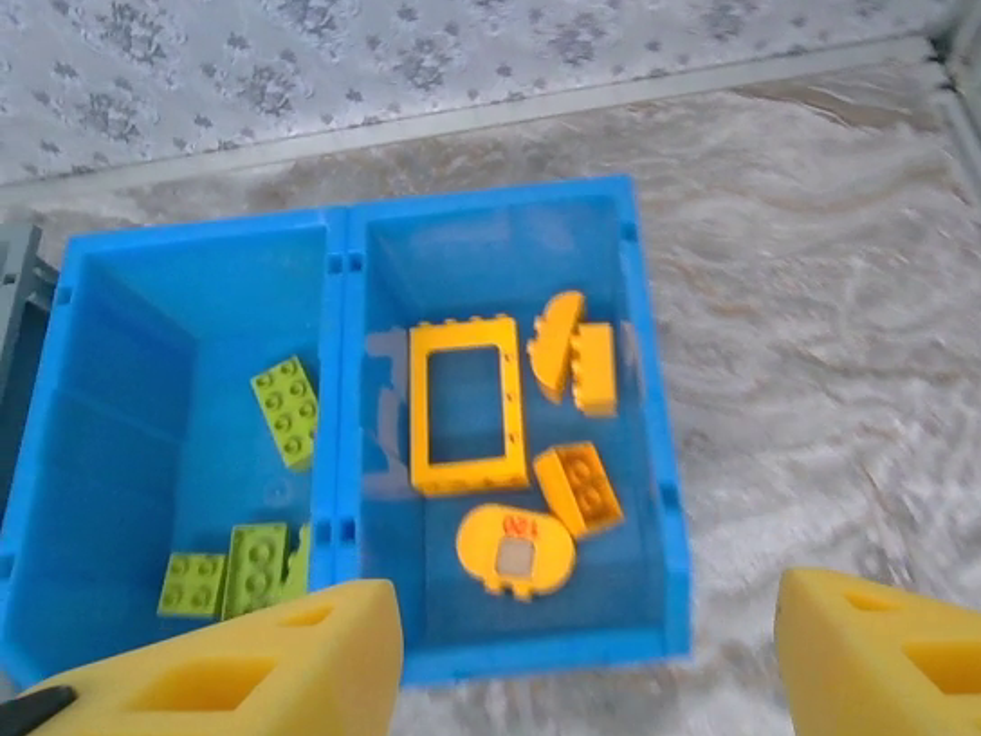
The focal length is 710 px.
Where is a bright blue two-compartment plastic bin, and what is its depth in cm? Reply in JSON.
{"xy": [659, 450], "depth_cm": 31.6}
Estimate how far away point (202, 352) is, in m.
0.462
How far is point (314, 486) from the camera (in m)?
0.315
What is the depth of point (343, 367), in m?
0.338
